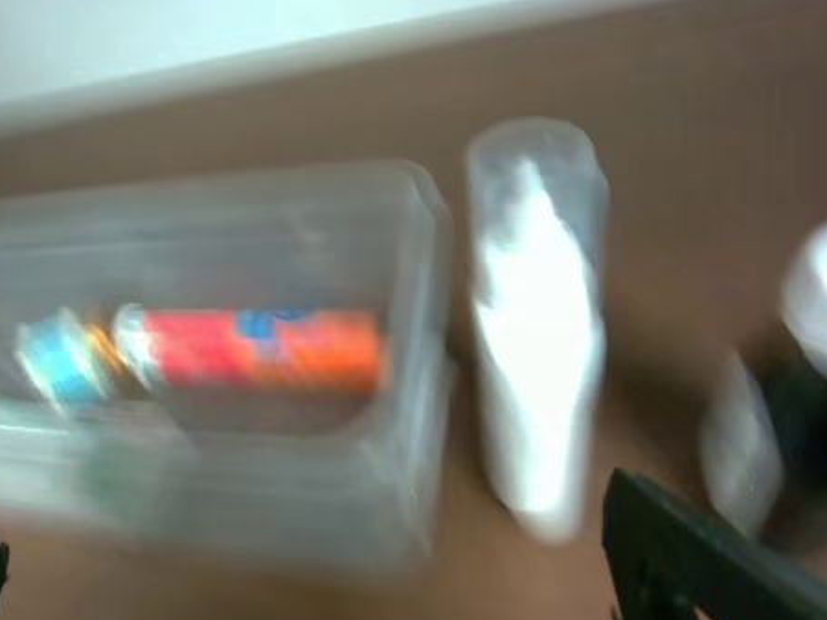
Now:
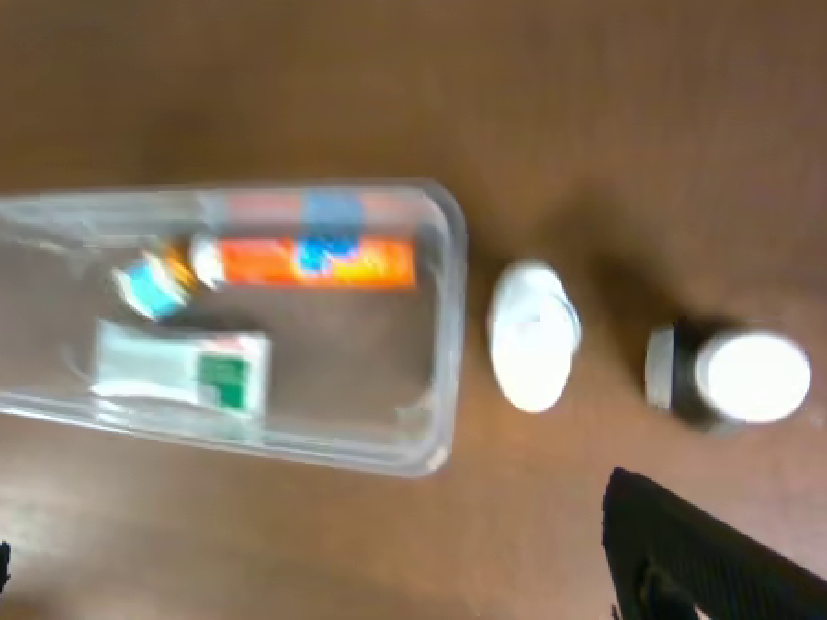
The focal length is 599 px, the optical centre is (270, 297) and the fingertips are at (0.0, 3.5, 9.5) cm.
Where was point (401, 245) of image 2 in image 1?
[366, 318]
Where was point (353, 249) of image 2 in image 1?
[310, 318]
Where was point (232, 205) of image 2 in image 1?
[175, 245]
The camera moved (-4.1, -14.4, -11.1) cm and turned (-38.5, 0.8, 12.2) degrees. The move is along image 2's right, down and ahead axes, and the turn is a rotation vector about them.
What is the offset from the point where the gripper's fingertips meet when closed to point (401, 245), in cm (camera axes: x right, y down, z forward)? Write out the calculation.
Match in image 1: (366, 318)
Lens distortion: small
Corrected for the turn = (366, 318) rotated by (38.5, -0.8, -12.2) degrees = (332, -171)
Parallax in y = -171 - 245 = -416 px
Pixels from centre = -171 - 297 = -468 px
Depth = (focal length * move down - pixels from centre * move ahead) / parallax = (599 * (-14.4) - (-468) * (-11.1)) / (-416) = (-8625.6 - 5194.8) / (-416) = -13820.4 / (-416) = 33.2 cm
Right of the camera = (x - centre x) * depth / focal length = (401 - 270) * 33.2 / 599 = 7.3 cm
Down from the camera = (y - centre y) * depth / focal length = (245 - 297) * 33.2 / 599 = -2.9 cm
Offset = (right, down, depth) - fingertips = (7.3, -2.9, 33.2) - (0.0, 3.5, 9.5) = (7.3, -6.4, 23.7) cm
If I closed now, would that point be between the fingertips? no
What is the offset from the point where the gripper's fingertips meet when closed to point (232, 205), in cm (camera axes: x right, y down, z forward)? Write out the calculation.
Match in image 1: (175, 245)
Lens distortion: small
Corrected for the turn = (175, 245) rotated by (38.5, -0.8, -12.2) degrees = (65, -231)
Parallax in y = -231 - 205 = -436 px
Pixels from centre = -231 - 297 = -528 px
Depth = (focal length * move down - pixels from centre * move ahead) / parallax = (599 * (-14.4) - (-528) * (-11.1)) / (-436) = (-8625.6 - 5860.8) / (-436) = -14486.4 / (-436) = 33.2 cm
Right of the camera = (x - centre x) * depth / focal length = (232 - 270) * 33.2 / 599 = -2.1 cm
Down from the camera = (y - centre y) * depth / focal length = (205 - 297) * 33.2 / 599 = -5.1 cm
Offset = (right, down, depth) - fingertips = (-2.1, -5.1, 33.2) - (0.0, 3.5, 9.5) = (-2.1, -8.6, 23.7) cm
If I closed now, would that point be between the fingertips? no
